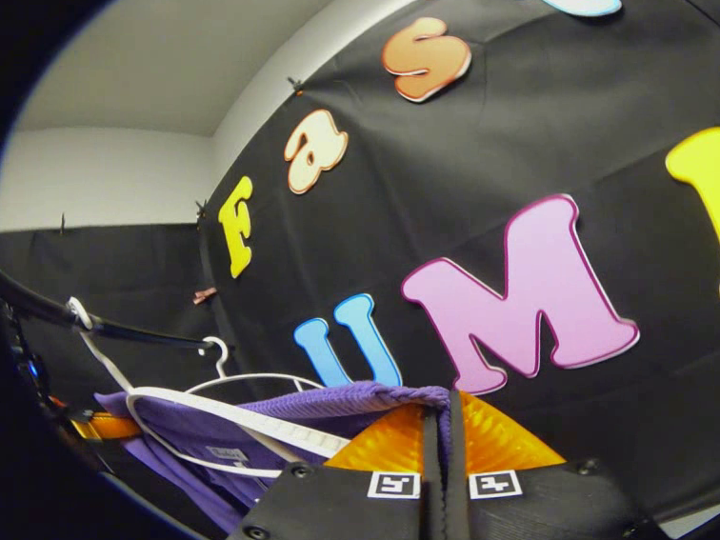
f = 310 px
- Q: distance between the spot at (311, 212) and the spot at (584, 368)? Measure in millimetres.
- It comes to 664 mm.
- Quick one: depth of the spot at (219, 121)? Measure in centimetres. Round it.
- 189 cm or so.
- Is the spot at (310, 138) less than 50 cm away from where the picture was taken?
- no
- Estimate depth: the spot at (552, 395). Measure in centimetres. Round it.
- It's 37 cm away.
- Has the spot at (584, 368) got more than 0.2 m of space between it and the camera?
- yes
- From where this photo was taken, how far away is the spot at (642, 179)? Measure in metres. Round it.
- Depth: 0.26 m.
